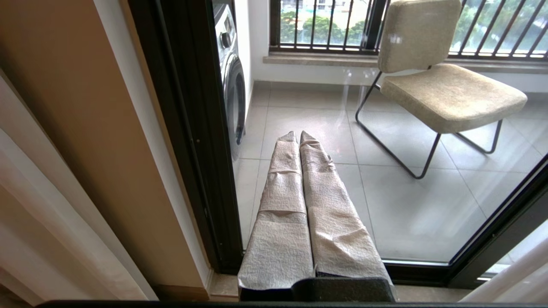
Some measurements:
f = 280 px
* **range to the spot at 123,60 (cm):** 45
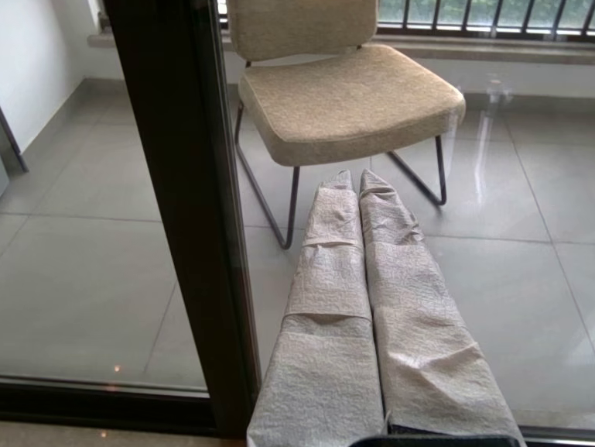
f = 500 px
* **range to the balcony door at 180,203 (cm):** 62
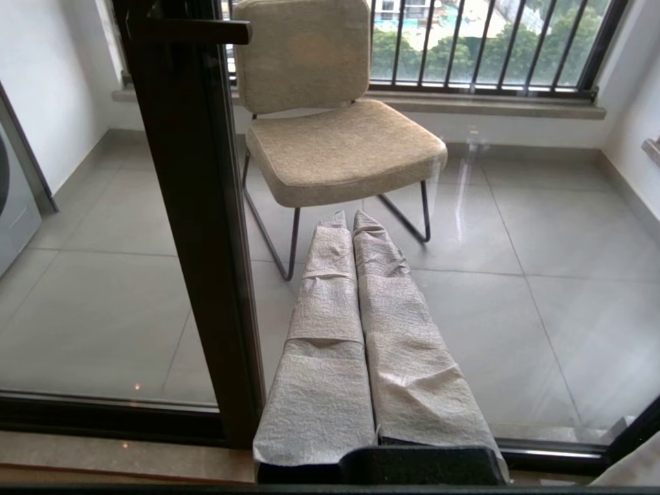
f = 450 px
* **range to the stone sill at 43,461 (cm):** 104
